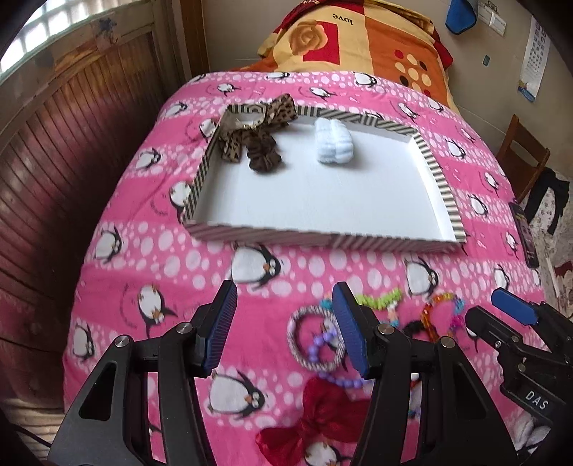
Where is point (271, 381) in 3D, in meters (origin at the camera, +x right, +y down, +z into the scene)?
(-0.010, 0.131, 0.167)

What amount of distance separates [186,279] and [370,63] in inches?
22.65

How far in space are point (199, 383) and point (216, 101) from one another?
0.427m

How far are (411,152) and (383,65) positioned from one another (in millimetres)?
277

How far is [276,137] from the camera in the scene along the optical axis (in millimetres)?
310

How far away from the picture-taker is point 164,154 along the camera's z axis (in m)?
0.280

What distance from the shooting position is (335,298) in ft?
0.373

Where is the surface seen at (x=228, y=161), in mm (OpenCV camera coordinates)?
(-75, -100, 283)

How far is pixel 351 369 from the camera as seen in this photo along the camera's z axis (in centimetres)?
17.2

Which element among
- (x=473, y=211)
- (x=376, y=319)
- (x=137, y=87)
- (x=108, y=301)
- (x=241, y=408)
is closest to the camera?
(x=376, y=319)

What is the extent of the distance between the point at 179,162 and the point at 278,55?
41.3 centimetres

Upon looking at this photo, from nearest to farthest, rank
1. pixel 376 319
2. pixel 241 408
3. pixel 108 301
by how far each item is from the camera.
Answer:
pixel 376 319 → pixel 241 408 → pixel 108 301

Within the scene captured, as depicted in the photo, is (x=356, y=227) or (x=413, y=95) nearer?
(x=356, y=227)

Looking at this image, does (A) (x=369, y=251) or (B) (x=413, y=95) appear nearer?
(A) (x=369, y=251)

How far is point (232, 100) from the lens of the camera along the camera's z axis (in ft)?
1.129

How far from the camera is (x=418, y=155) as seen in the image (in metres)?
0.308

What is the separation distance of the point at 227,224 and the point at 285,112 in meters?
0.205

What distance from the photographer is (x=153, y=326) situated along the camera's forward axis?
0.181 meters

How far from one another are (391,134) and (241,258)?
12.78 inches

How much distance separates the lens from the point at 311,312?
0.196 metres

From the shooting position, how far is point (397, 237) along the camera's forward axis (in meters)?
0.199

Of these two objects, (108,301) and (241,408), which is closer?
(241,408)

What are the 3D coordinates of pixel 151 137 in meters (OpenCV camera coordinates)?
(-0.226, -0.168, 0.302)
